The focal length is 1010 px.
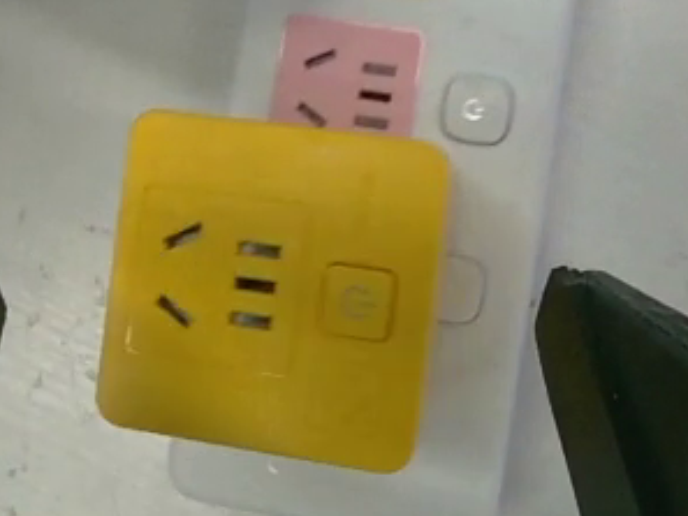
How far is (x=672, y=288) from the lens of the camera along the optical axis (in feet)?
0.862

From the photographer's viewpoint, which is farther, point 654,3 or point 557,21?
point 654,3

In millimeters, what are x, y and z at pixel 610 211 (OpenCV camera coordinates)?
(68, -12, 263)

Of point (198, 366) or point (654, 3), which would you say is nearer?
point (198, 366)

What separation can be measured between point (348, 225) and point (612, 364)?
0.068m

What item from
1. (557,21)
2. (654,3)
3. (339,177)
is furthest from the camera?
(654,3)

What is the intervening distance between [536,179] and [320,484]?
0.087 m

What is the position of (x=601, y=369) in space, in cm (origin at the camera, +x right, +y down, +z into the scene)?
(3.1, 1.3, 12.4)

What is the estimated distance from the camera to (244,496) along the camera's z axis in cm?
24.4

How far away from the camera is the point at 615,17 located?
259mm

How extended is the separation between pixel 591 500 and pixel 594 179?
14.4 centimetres

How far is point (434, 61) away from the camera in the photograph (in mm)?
234

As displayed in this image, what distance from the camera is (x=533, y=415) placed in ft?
0.877

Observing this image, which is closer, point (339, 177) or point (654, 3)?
point (339, 177)

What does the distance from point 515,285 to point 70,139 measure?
0.417 ft

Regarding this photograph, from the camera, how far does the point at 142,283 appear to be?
183 mm

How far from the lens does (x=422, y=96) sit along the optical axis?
234 mm

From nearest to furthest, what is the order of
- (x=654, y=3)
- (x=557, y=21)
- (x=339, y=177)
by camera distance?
(x=339, y=177), (x=557, y=21), (x=654, y=3)

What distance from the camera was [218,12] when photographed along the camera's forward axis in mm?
268

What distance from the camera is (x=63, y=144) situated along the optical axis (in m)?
0.274

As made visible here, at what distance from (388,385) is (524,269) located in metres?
0.069

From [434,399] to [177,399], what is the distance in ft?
0.247

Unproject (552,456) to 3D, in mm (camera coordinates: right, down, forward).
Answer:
(53, 51, 268)
